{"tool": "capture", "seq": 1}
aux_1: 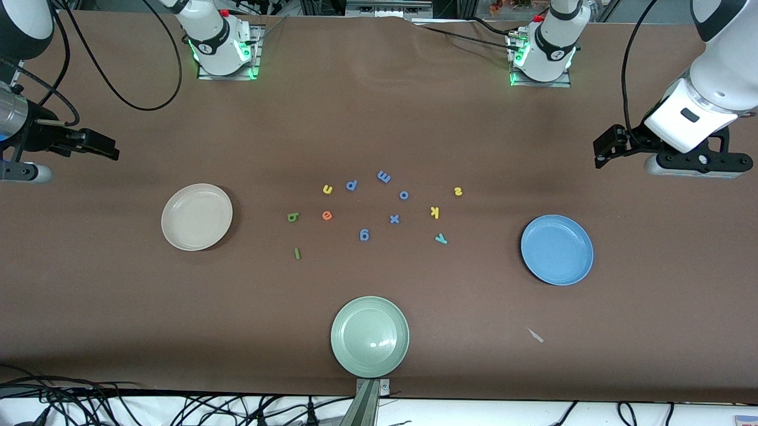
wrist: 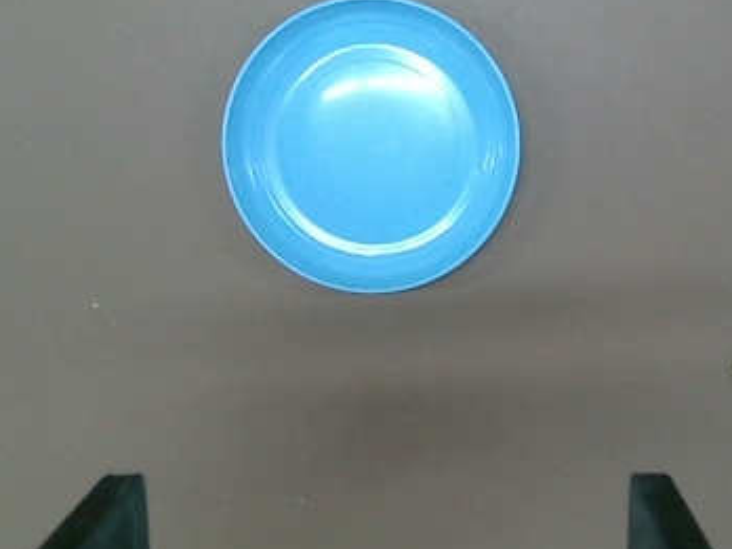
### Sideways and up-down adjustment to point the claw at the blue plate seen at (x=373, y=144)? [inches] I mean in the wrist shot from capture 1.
1.5 in to the left and 2.1 in up in the gripper frame.

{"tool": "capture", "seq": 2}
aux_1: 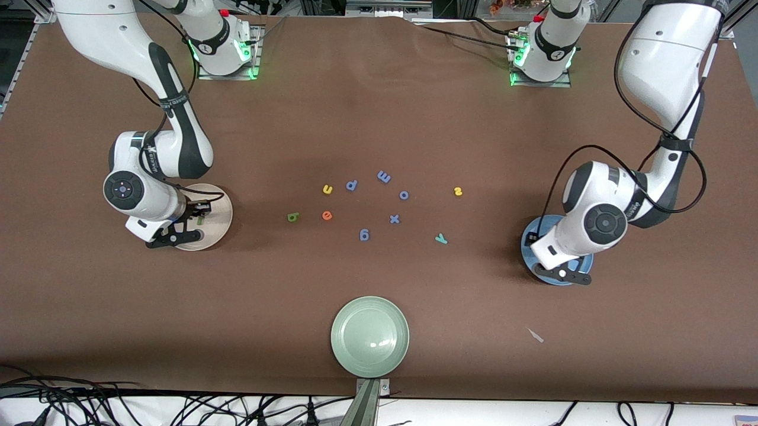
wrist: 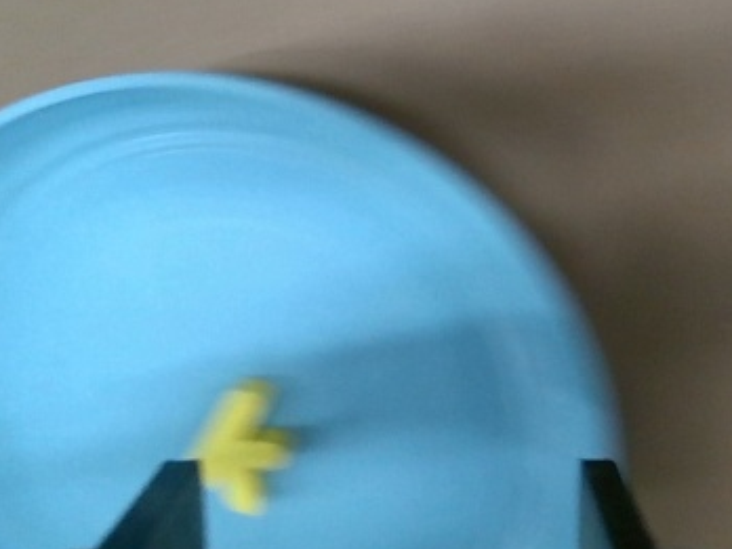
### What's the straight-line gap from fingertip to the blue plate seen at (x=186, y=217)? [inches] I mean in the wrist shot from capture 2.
Roughly 3.5 in.

